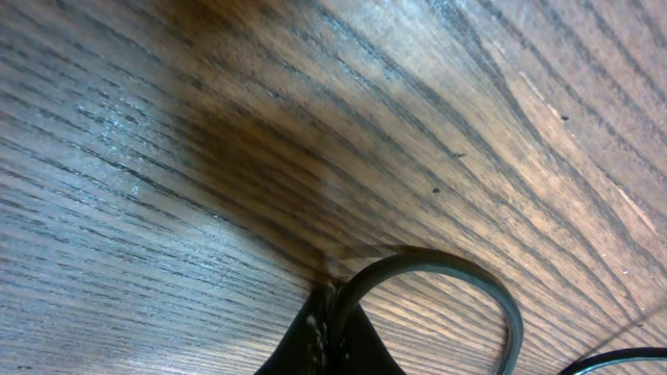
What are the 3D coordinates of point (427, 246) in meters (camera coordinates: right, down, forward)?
(0.025, 0.015, 0.090)

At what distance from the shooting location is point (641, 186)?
0.294 ft

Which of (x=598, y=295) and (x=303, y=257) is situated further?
(x=598, y=295)

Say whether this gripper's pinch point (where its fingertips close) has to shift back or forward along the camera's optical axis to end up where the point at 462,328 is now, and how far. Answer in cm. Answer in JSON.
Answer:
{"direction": "forward", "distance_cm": 2.4}

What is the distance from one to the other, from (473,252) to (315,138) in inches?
2.32

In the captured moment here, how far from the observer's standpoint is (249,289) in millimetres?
88

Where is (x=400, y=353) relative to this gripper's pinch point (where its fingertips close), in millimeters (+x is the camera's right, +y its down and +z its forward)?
(25, 27, 28)

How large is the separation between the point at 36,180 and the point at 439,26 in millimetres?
76

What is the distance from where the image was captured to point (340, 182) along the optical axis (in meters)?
0.07

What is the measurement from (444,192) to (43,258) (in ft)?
0.29

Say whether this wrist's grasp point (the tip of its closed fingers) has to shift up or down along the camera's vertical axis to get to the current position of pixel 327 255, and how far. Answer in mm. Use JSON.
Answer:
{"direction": "up", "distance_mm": 17}

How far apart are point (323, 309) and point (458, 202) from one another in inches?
1.67

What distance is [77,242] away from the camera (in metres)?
0.07

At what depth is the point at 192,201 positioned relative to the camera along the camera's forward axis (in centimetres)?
6.9

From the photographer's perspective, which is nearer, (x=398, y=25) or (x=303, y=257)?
(x=398, y=25)

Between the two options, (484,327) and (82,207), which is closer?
(82,207)

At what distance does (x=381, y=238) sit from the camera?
8.5 cm

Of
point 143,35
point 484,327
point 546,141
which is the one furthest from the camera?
point 484,327

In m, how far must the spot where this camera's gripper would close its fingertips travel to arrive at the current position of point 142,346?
0.06

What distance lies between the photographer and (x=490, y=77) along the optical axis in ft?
0.21

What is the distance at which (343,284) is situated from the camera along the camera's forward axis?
0.09m

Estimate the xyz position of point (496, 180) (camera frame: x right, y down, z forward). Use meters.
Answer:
(0.038, -0.002, 0.079)

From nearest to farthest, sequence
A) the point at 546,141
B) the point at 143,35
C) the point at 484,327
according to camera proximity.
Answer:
the point at 143,35, the point at 546,141, the point at 484,327

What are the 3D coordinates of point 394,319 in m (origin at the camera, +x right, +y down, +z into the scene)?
(0.019, 0.042, 0.108)

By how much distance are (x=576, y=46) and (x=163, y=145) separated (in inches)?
3.09

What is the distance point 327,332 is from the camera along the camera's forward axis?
81 mm

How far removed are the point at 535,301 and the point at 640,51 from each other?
85 millimetres
